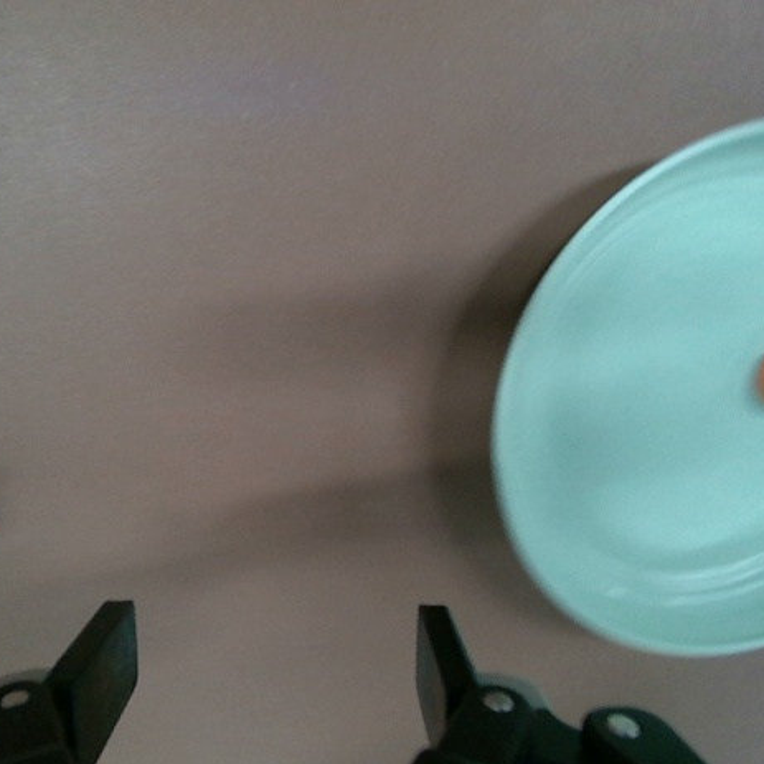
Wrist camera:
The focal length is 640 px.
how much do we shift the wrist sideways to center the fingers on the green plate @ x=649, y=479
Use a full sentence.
The sideways correction needed to align the end effector with the green plate is 14.1 centimeters right.
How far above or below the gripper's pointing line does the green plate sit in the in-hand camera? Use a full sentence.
In the gripper's frame, the green plate sits relative to its pointing line, up or down, at 1.7 centimeters up.
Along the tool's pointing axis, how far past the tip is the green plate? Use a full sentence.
The remaining forward travel before the fingers are even with the green plate is 9.0 centimeters.
